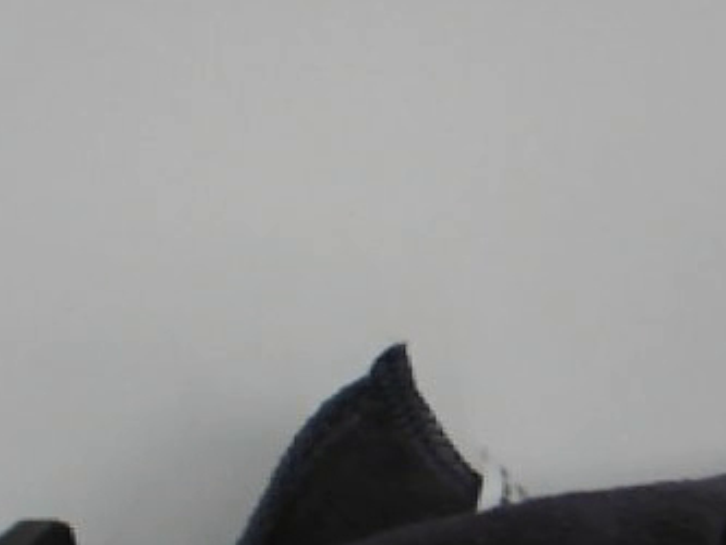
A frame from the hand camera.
Input: Report the point-to-point distance between the point at x=223, y=168 and the point at x=574, y=110. Answer in millimeters. A rough figure will do.
Output: 85 mm
Input: camera to the point at x=223, y=168 distance pls
Answer in millimeters. A rough figure will do.
Output: 230 mm
Input: Quick one: depth of the point at x=574, y=110 (millimeters)? A rough figure will do.
Output: 254 mm
Input: Could you tell me how far apart the point at x=454, y=410 and the point at x=310, y=382 really are (millimeters)? A rough figure will do.
Output: 26 mm
Input: depth of the point at x=310, y=382
Answer in millimeters. A rough figure will do.
Output: 191 mm
Input: camera to the point at x=511, y=40 longer than camera to the point at x=18, y=476? Reply YES or NO.
Output: YES
Input: Tell me the distance between the camera and the point at x=565, y=131. Answer in millimeters. A rough figure will do.
Output: 249 mm
Input: Estimate the distance between the camera and the point at x=454, y=410. Answer in millimeters. A rough figure will do.
Output: 189 mm
